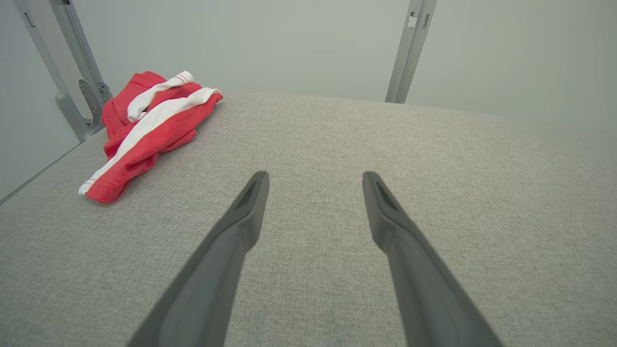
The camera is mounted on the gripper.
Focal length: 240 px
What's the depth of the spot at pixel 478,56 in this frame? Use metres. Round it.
0.62 metres

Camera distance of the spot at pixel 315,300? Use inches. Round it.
7 inches

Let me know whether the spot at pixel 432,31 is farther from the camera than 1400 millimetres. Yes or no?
no

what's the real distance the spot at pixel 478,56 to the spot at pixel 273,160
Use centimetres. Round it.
68 centimetres

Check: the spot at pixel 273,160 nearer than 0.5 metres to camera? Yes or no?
yes

